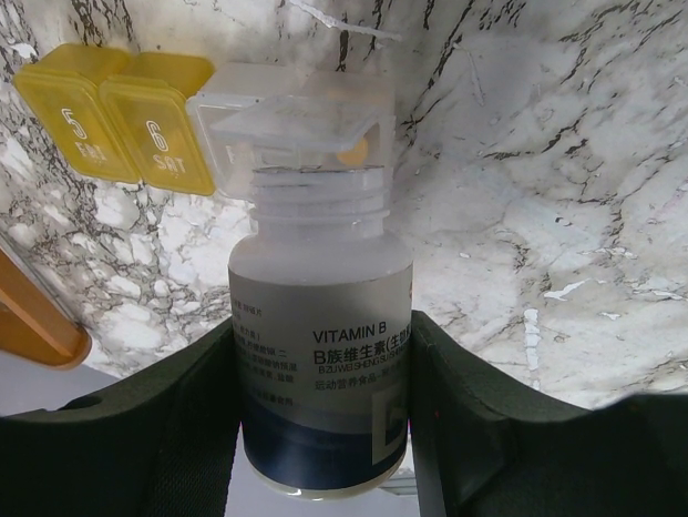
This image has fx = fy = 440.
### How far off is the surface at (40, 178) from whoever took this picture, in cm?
about 21.6 cm

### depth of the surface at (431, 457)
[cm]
about 10.0 cm

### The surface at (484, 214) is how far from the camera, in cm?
about 15.7 cm

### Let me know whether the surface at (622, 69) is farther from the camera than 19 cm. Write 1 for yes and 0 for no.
0

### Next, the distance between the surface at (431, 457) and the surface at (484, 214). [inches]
about 3.5 in

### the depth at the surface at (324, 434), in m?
about 0.107 m

